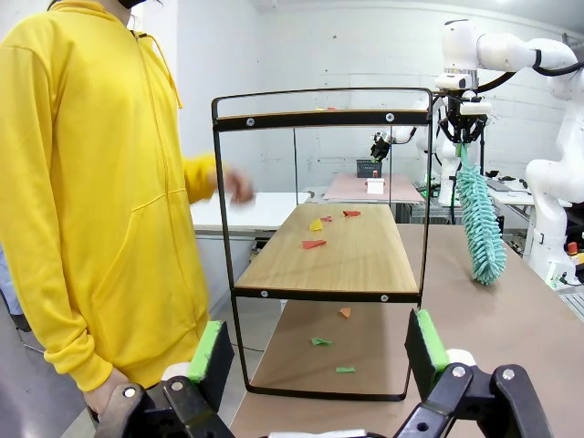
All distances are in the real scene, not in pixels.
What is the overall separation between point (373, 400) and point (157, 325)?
36.8 cm

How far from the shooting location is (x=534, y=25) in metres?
2.623

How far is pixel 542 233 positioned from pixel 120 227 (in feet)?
3.544

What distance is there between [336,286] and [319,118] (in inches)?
6.80

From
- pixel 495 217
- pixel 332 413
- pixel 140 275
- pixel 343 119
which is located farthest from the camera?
pixel 495 217

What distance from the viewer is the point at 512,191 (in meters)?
2.033

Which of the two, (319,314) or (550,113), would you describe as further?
(550,113)

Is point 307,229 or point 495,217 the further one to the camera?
point 495,217

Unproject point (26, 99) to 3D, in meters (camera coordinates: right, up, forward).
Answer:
(-0.315, 0.148, 0.277)

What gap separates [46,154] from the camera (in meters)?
0.334

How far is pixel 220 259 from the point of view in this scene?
2221 mm

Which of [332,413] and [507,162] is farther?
[507,162]

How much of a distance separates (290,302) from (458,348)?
323 mm

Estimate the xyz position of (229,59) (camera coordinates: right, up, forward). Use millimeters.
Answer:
(-537, 1397, 2542)

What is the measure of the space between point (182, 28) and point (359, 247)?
2011 mm

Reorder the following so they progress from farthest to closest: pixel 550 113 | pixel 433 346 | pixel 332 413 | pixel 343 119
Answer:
pixel 550 113 → pixel 332 413 → pixel 343 119 → pixel 433 346

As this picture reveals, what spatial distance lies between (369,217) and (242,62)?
2.757m

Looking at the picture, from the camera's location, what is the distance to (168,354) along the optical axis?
54.4cm

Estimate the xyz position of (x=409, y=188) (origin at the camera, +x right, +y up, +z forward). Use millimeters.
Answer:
(794, 243, 2151)

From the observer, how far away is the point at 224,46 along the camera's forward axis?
94.22 inches

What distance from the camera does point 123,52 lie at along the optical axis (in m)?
0.433

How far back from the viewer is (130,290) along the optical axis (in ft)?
1.547

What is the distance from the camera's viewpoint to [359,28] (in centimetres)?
307.1
